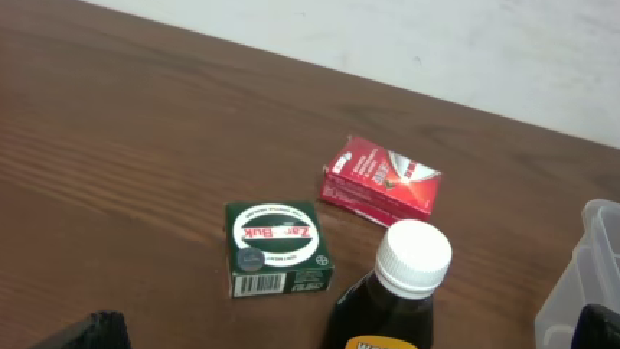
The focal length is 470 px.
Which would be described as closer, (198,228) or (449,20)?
(198,228)

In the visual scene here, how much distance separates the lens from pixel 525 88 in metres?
0.553

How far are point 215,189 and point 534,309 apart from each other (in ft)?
0.838

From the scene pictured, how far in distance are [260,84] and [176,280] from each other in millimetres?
290

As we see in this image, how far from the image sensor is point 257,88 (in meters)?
0.522

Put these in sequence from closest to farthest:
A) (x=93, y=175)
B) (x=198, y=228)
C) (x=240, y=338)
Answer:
1. (x=240, y=338)
2. (x=198, y=228)
3. (x=93, y=175)

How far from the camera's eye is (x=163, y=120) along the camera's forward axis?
17.19 inches

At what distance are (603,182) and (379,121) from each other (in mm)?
260

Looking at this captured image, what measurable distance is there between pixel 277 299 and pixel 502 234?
21.0cm

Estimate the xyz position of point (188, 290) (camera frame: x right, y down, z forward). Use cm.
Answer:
(-7.4, 7.1, 29.2)

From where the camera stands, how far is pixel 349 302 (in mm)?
219

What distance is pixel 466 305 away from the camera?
1.060 ft

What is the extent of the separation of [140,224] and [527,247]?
306mm

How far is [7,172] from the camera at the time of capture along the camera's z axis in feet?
1.137

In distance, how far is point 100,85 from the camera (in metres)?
0.465

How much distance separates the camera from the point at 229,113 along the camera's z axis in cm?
47.0

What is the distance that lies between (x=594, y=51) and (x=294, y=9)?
0.352 meters

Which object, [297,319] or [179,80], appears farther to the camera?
[179,80]

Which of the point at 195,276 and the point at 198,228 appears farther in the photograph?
the point at 198,228

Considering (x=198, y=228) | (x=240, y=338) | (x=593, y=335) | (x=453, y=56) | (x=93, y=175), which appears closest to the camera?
(x=593, y=335)

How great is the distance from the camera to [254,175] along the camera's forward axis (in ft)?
1.306

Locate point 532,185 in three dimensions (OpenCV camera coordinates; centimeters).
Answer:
(23.1, 1.1, 47.0)

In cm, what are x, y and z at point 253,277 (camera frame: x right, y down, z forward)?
(-3.4, 6.2, 28.4)
